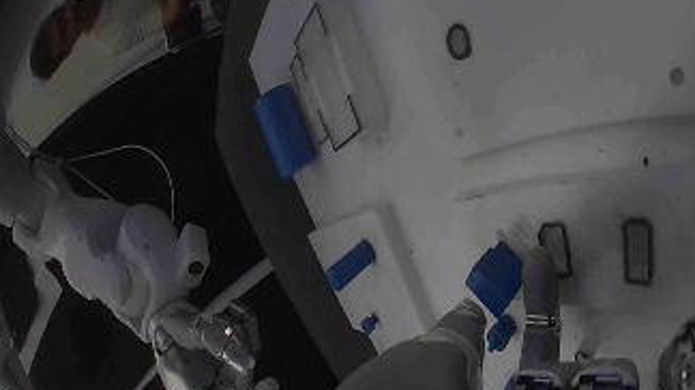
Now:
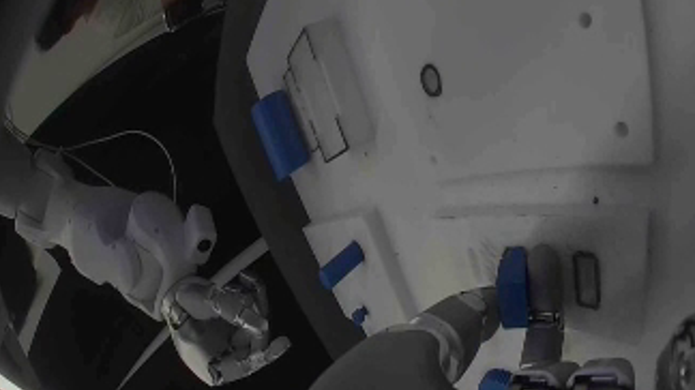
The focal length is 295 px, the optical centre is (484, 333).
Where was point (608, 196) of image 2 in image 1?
[659, 155]
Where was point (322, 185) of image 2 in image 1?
[330, 182]
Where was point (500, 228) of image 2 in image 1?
[537, 202]
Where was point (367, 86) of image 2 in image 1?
[382, 64]
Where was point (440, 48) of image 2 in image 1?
[470, 7]
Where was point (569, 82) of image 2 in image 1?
[618, 28]
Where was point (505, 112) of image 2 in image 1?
[545, 67]
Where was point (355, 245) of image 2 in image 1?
[365, 243]
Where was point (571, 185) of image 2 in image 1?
[618, 146]
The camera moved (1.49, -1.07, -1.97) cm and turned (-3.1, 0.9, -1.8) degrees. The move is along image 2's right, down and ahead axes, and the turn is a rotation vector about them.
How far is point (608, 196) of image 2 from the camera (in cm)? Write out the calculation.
In image 1: (659, 155)
Lens distortion: too large to triangulate
Depth ~ 10.8 cm
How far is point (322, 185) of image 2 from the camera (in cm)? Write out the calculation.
In image 1: (330, 182)
Lens distortion: too large to triangulate
Depth ~ 24.0 cm
